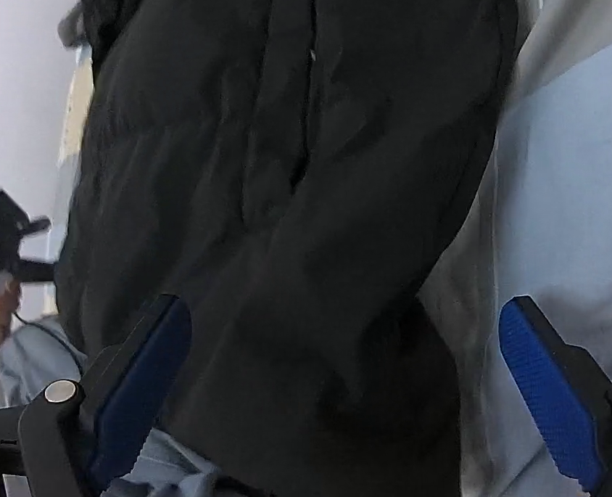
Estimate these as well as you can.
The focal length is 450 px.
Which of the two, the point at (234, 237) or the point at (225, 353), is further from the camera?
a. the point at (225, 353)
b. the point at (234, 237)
b
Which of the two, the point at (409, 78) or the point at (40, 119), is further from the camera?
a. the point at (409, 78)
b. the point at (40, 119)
b
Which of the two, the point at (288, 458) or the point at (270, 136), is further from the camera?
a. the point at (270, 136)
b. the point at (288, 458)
a
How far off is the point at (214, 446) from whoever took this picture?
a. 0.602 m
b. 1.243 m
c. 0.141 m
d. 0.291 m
c
